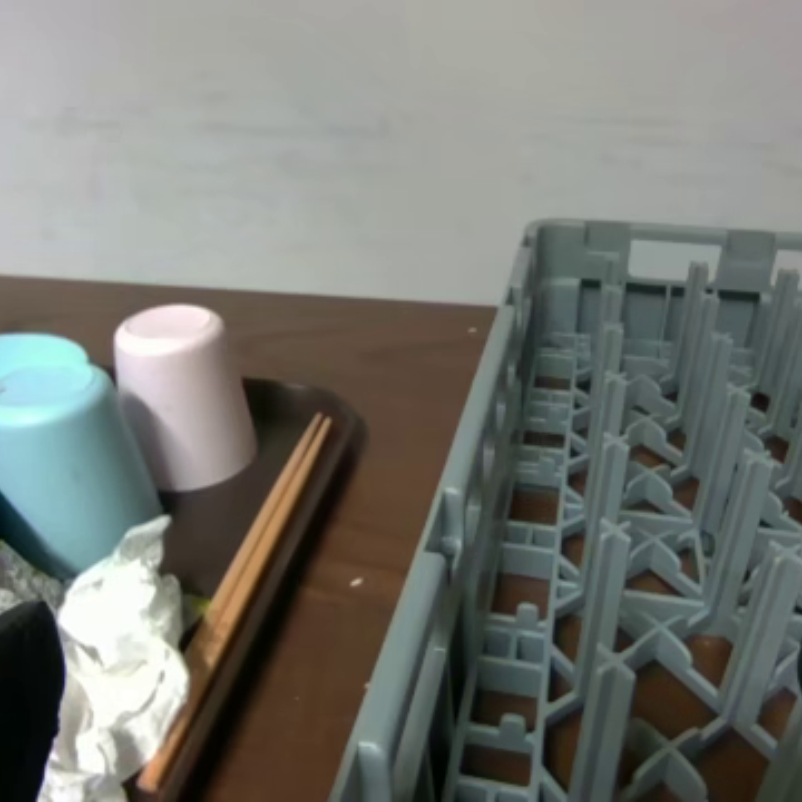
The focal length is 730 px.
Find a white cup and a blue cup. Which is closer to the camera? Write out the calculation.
White cup: pixel (177, 375), depth ≈ 35.7 cm
Blue cup: pixel (63, 455), depth ≈ 30.4 cm
Compare the depths: 30.4 < 35.7
Closer: blue cup
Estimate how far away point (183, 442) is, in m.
0.370
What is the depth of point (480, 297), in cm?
62.3
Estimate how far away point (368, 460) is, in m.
0.424
